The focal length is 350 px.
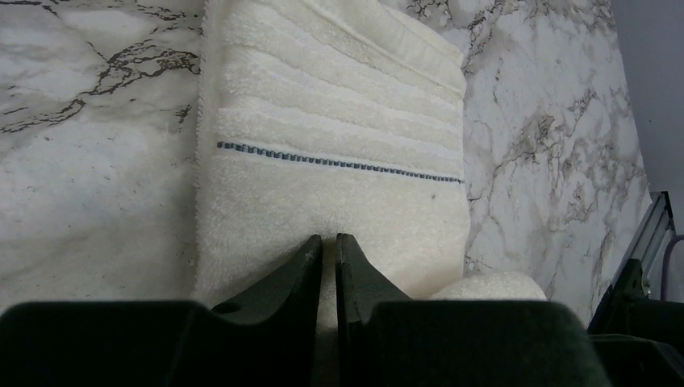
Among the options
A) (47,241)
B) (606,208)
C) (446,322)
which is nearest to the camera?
(446,322)

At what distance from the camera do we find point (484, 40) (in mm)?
265

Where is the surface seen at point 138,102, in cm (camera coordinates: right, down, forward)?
(-7.0, -3.2, 11.8)

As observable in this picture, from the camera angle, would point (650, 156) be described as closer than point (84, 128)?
No

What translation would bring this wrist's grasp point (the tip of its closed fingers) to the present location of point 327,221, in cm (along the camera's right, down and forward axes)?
(-0.1, -0.8, 0.4)

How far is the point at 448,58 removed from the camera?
0.682ft

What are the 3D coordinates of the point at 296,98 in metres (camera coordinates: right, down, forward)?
(-0.020, -0.040, 0.141)

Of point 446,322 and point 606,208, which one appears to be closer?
point 446,322

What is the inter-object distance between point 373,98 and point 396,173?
0.128ft

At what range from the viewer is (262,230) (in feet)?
0.442

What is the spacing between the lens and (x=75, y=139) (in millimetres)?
107

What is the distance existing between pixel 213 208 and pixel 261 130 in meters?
0.034

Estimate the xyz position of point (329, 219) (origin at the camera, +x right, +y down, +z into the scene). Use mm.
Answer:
(-7, 10, 154)

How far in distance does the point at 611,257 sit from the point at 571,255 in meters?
0.118

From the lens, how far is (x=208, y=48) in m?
0.121

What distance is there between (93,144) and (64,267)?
0.038 meters

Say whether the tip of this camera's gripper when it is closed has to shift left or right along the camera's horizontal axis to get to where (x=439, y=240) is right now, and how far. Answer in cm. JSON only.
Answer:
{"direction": "right", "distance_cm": 6.0}

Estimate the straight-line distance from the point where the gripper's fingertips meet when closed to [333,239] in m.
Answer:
0.005

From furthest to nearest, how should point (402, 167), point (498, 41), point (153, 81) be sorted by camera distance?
point (498, 41), point (402, 167), point (153, 81)

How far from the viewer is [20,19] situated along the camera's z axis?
0.101 meters

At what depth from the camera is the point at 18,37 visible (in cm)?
10.1

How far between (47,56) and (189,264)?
7.7cm

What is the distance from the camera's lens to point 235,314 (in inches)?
2.69

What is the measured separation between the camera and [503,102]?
0.276 meters

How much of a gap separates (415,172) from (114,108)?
0.449 ft

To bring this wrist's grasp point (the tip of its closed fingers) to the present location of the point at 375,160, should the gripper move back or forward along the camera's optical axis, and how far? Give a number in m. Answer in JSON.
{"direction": "forward", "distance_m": 0.021}
